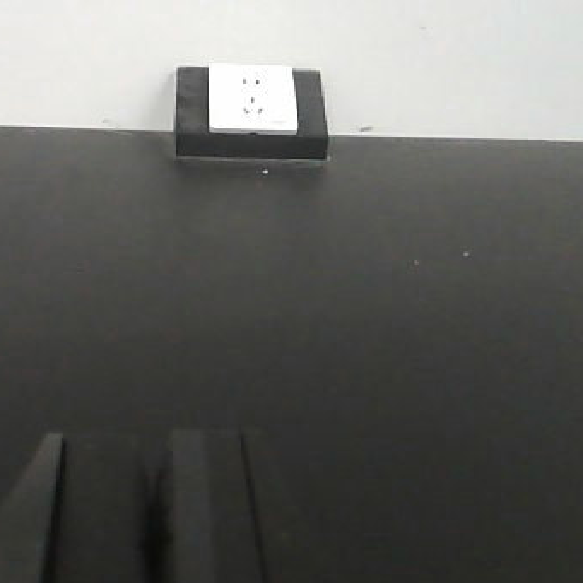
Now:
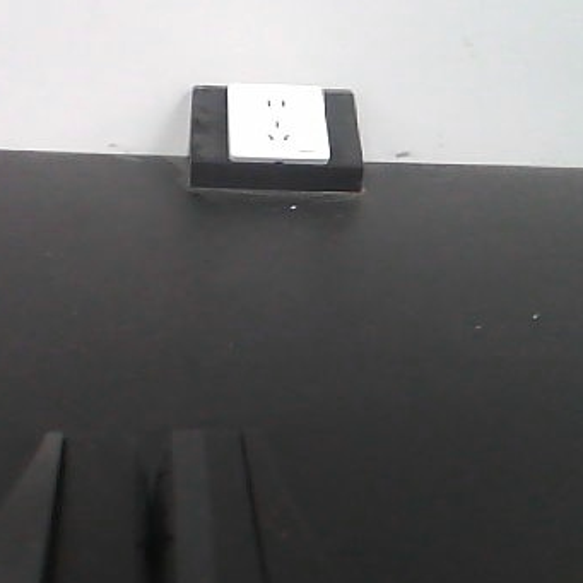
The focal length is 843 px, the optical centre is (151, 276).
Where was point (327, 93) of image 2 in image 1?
[296, 72]
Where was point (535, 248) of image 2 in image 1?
[475, 204]
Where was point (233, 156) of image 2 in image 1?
[213, 128]
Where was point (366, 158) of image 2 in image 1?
[332, 130]
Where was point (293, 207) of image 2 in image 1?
[265, 172]
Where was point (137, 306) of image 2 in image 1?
[127, 249]
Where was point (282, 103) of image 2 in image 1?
[257, 81]
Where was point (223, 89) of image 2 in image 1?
[204, 69]
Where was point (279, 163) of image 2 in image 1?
[253, 134]
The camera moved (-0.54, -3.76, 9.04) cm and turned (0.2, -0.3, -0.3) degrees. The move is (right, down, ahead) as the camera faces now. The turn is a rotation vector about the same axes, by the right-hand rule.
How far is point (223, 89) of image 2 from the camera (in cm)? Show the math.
In image 1: (204, 69)
Lens distortion: small
Corrected for the turn = (204, 69) rotated by (-0.2, 0.3, 0.3) degrees = (209, 72)
Disparity in y = 72 − 89 = -17 px
Pixels from centre = 72 − 276 = -204 px
Depth = (focal length × move down − pixels from centre × move ahead) / disparity = (843 × (-3.76) − (-204) × 9.04) / (-17) = (-3169.68 − (-1844.16)) / (-17) = -1325.52 / (-17) = 78.0 cm
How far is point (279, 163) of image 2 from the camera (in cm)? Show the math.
In image 1: (253, 134)
Lens distortion: small
Corrected for the turn = (253, 134) rotated by (-0.2, 0.3, 0.3) degrees = (258, 137)
Disparity in y = 137 − 163 = -26 px
Pixels from centre = 137 − 276 = -139 px
Depth = (focal length × move down − pixels from centre × move ahead) / disparity = (843 × (-3.76) − (-139) × 9.04) / (-26) = (-3169.68 − (-1256.56)) / (-26) = -1913.12 / (-26) = 73.6 cm
